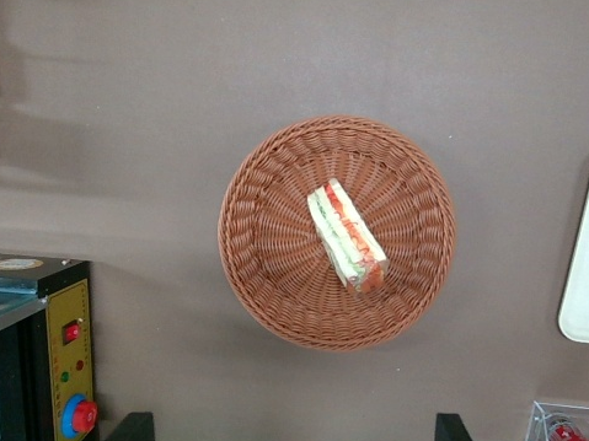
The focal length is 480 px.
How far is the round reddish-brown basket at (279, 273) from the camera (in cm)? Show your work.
Actual size ≈ 29.0 cm
Opposite edges: (272, 330), (402, 135)
Size in the image = √((402 - 272)² + (330 - 135)²) = 234 px
Depth = focal length × actual size / size in the image = 480 × 29.0 / 234 = 59.5 cm
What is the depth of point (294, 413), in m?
0.709
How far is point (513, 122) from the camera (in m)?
0.607
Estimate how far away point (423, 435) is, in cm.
71.1
